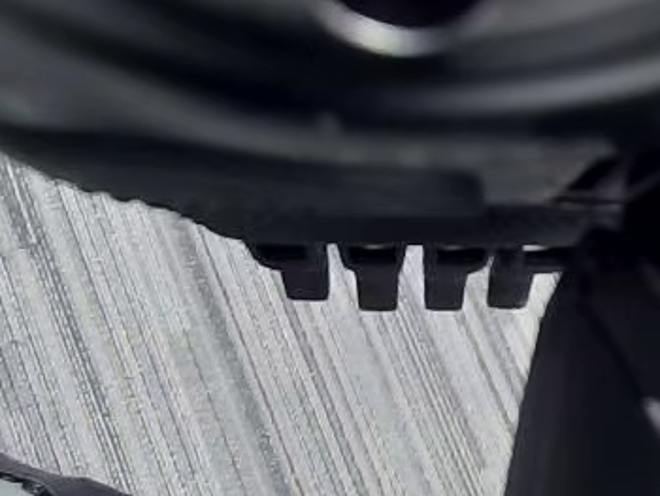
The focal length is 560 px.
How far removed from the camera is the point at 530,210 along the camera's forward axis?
2.79 inches

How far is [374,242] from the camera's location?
3.51 inches

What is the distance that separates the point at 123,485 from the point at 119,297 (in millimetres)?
168

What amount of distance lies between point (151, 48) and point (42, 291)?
1.759 ft

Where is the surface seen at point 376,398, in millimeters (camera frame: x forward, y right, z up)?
(554, 46, -155)

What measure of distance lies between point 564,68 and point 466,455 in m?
0.58

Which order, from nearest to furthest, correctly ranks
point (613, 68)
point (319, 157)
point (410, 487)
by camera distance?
point (613, 68) < point (319, 157) < point (410, 487)

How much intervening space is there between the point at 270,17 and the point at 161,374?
51.8 centimetres

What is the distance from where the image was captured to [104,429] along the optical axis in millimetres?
515

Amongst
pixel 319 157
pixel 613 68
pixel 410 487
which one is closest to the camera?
pixel 613 68

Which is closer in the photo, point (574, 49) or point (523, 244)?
point (574, 49)

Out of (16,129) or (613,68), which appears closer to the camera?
(613,68)

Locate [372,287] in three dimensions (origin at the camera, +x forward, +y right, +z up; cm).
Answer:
(13.9, 1.1, -1.0)

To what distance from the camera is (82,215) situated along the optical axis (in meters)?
0.56

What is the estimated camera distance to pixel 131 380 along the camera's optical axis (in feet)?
1.73

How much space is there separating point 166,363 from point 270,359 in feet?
0.30

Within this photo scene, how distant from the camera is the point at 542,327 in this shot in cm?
6.1

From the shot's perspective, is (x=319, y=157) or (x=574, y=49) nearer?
(x=574, y=49)

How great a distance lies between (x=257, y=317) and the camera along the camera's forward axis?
1.823ft

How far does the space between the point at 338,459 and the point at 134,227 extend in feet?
0.95

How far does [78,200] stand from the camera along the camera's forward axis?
558 millimetres

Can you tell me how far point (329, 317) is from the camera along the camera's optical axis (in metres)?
0.56

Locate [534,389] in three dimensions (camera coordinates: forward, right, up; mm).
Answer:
(59, 23, -16)
